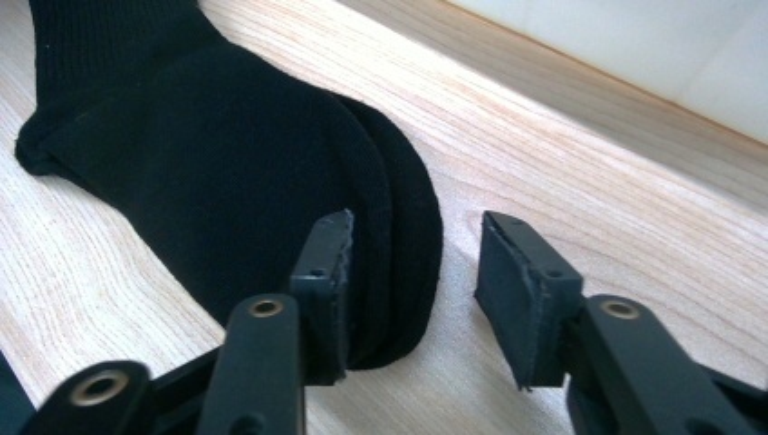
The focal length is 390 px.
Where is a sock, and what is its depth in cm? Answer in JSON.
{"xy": [225, 153], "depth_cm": 13.6}
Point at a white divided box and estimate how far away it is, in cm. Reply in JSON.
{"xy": [683, 48], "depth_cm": 11.5}
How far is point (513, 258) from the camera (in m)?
0.078
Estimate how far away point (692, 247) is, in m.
0.116
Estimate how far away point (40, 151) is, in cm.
15.8
